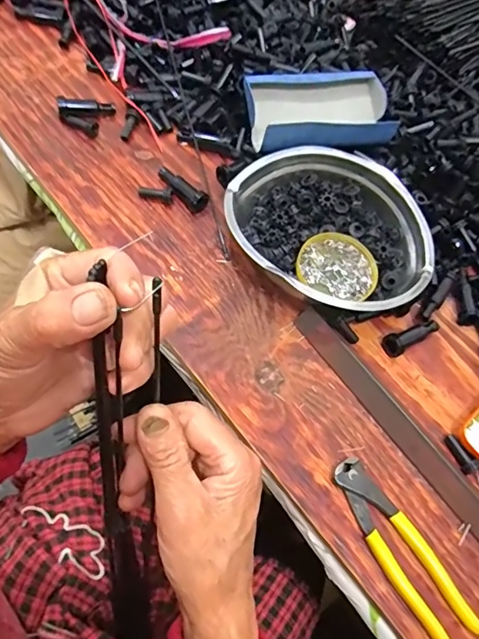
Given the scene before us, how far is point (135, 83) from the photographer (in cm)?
63.6

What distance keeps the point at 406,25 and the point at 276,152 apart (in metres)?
0.335

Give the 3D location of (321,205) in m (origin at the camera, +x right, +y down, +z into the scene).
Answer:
(0.093, -0.129, 0.564)

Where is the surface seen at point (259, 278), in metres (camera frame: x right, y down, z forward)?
(0.022, -0.045, 0.543)

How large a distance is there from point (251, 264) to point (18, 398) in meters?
0.340

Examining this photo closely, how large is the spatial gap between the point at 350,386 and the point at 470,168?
29.9 cm

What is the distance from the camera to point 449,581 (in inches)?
16.64

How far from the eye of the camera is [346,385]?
500 mm

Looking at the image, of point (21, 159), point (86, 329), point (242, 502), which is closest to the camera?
point (86, 329)

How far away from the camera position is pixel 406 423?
19.06 inches

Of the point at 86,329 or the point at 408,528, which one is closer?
the point at 86,329

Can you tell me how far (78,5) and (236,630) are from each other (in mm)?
752

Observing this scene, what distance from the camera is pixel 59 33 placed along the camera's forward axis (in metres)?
0.669

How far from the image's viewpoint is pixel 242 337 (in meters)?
0.507

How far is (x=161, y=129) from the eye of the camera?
616 millimetres

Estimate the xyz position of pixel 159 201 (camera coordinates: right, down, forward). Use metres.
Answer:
(-0.091, -0.135, 0.570)

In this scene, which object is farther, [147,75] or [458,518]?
[147,75]

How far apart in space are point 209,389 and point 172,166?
28.3cm

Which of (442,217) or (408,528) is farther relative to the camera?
(442,217)

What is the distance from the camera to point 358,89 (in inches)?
24.36

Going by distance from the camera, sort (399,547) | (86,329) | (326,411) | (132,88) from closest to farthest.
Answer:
(86,329)
(399,547)
(326,411)
(132,88)

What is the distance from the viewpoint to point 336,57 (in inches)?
26.51

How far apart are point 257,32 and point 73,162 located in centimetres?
29.2
